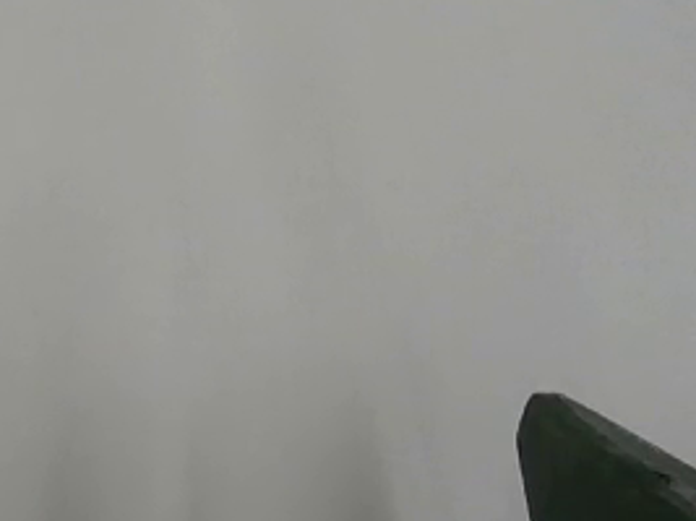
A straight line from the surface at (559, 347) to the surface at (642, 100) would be 0.082 metres long.
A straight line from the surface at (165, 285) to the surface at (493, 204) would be 0.084 metres long.
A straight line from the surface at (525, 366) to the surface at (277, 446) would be 0.060 metres long.
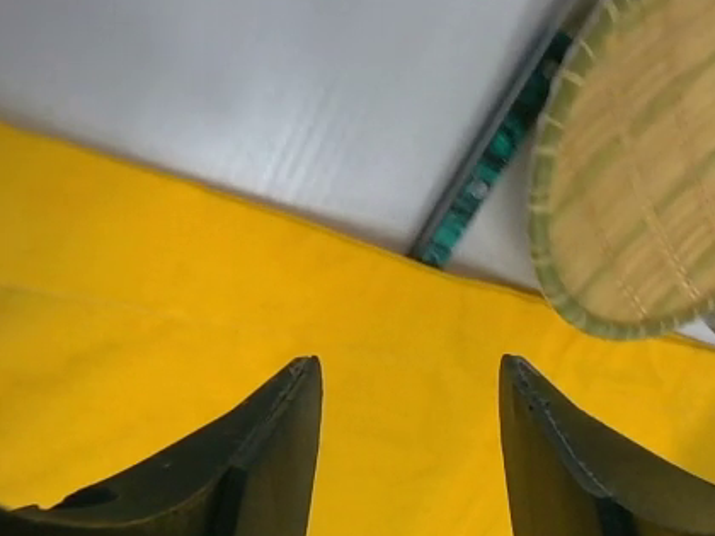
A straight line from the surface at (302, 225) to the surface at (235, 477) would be 0.139 metres long.
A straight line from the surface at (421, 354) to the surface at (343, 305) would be 0.046 metres long.
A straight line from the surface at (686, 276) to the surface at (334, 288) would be 0.174 metres long.
